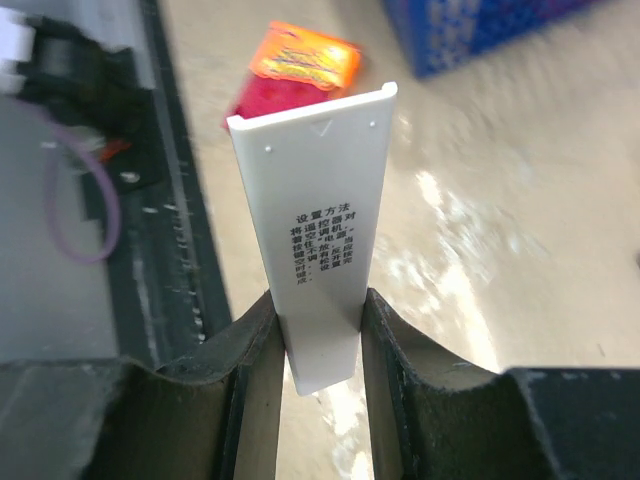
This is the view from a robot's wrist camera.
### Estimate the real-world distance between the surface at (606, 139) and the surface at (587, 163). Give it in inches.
Roughly 1.2 inches.

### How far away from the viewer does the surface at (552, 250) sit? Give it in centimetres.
Looks like 38.3 centimetres.

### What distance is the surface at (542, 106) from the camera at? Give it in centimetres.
40.4 centimetres, roughly.

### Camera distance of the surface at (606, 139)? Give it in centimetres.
It's roughly 38.6 centimetres from the lens.

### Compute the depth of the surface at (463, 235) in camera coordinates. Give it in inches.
Depth: 15.9 inches.

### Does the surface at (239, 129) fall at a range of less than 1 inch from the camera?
No.

